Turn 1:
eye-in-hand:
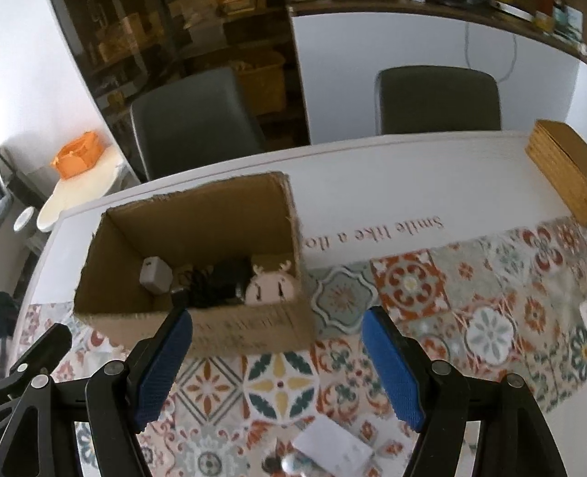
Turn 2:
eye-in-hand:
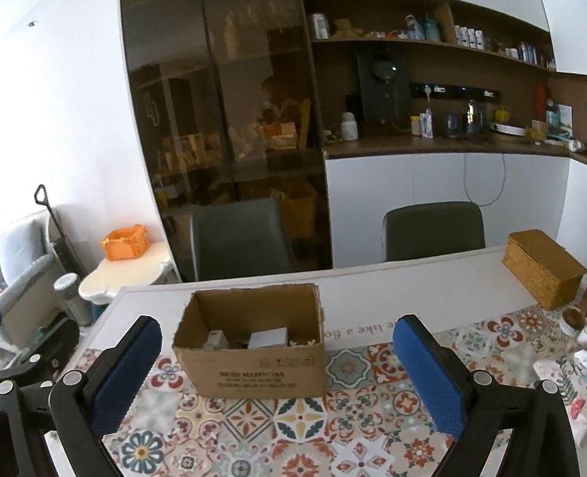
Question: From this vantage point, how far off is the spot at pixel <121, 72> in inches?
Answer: about 50.2 in

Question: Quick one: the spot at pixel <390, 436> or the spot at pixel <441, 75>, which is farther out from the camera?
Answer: the spot at pixel <441, 75>

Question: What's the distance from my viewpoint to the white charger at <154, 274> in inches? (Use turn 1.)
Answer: about 13.6 in

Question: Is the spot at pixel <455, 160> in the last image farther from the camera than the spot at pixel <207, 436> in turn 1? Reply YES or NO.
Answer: YES

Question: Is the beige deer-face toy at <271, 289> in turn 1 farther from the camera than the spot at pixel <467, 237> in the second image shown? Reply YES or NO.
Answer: NO

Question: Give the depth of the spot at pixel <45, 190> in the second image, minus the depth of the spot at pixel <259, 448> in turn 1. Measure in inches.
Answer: 42.9 in

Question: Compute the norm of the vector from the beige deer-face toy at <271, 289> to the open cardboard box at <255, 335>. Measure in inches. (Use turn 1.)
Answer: about 2.8 in

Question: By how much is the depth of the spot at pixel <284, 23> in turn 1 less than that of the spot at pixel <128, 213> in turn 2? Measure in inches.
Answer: 32.8 in

